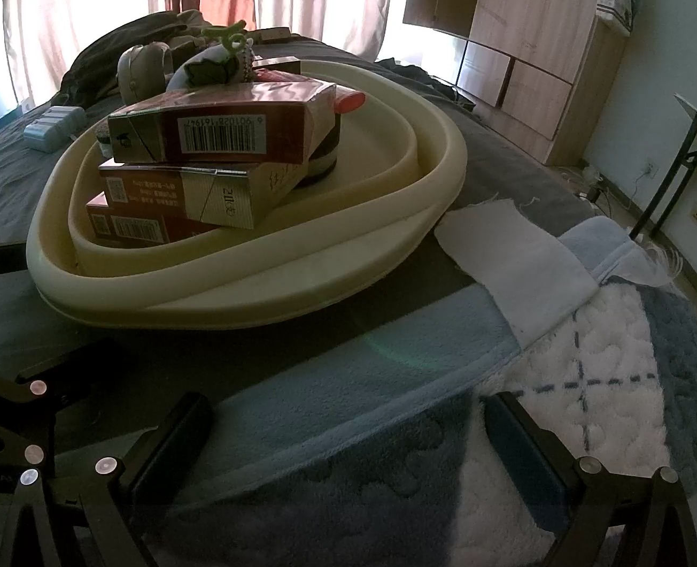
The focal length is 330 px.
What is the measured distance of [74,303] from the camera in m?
0.08

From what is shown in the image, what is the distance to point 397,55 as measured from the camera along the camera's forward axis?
1769mm

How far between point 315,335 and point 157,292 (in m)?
0.06

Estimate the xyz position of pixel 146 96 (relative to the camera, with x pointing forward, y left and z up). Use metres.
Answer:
(0.159, 0.128, 0.122)

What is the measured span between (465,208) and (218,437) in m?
0.16

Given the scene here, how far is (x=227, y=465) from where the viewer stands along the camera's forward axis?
87 mm

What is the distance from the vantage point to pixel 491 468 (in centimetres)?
8.8

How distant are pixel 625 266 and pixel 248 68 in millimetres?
254

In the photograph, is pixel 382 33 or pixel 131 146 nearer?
pixel 131 146

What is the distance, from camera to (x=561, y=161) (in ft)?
4.67

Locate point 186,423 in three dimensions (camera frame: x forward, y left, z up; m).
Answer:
(0.084, 0.048, -0.041)

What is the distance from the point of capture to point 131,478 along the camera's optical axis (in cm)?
5.9

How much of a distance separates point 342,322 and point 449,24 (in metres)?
2.15

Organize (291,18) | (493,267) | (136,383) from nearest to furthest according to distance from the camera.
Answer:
1. (136,383)
2. (493,267)
3. (291,18)

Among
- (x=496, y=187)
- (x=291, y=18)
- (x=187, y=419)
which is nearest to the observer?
(x=187, y=419)

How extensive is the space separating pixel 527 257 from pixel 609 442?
0.310 ft

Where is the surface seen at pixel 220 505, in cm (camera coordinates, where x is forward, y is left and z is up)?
(7.7, 3.8, -6.5)

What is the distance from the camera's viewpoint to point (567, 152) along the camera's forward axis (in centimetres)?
138.4

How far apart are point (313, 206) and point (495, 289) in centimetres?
8.3

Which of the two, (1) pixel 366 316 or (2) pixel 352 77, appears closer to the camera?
(1) pixel 366 316

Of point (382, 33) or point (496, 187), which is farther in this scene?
point (382, 33)

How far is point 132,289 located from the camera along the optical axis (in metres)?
0.09

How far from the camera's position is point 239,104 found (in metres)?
0.10
